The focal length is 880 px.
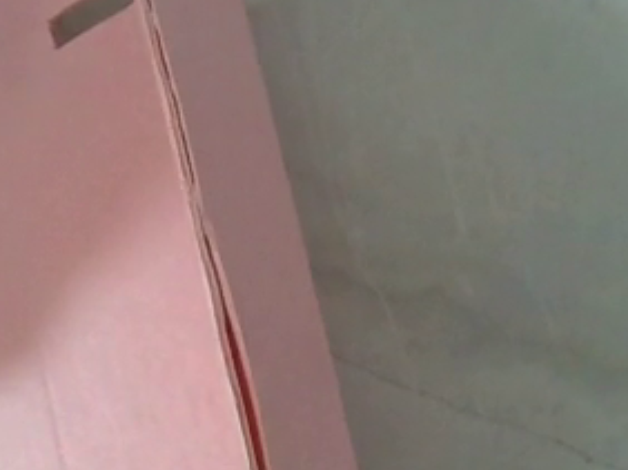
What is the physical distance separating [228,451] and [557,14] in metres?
0.097

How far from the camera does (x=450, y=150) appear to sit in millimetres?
161

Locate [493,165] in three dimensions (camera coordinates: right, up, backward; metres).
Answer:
(0.032, 0.012, -0.160)

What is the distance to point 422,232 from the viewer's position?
161 mm

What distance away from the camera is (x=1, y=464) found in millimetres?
166

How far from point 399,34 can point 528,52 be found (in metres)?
0.023

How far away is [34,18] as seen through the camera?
16.7 centimetres

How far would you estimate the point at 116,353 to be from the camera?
0.161 meters

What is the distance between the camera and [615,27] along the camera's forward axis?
0.518 ft

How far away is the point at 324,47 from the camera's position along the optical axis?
165 millimetres

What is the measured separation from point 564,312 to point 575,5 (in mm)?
54

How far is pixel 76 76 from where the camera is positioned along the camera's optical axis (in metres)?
0.165

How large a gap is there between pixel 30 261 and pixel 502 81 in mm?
94

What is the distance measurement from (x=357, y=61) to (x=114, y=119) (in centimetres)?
4.6

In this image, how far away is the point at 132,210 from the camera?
16.1cm

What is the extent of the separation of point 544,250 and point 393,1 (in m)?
0.053

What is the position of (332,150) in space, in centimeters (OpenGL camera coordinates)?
(0.3, 1.6, -16.4)

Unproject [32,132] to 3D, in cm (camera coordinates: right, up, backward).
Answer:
(-5.4, 2.0, -16.7)
